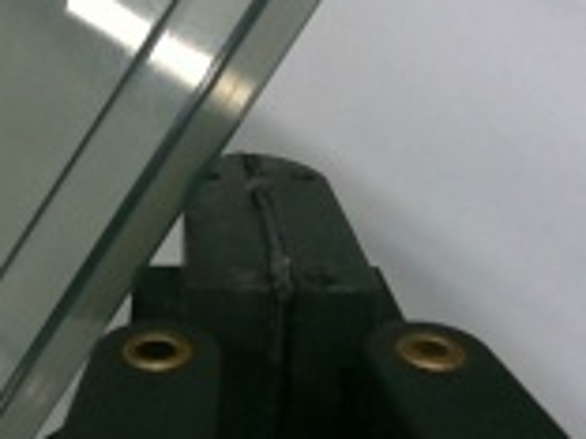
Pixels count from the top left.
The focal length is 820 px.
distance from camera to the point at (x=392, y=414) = 7 cm.
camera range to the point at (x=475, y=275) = 14 cm.
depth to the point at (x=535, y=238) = 15 cm.
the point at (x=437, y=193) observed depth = 15 cm.
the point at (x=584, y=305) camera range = 14 cm.
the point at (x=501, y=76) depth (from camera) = 16 cm.
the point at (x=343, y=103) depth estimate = 16 cm.
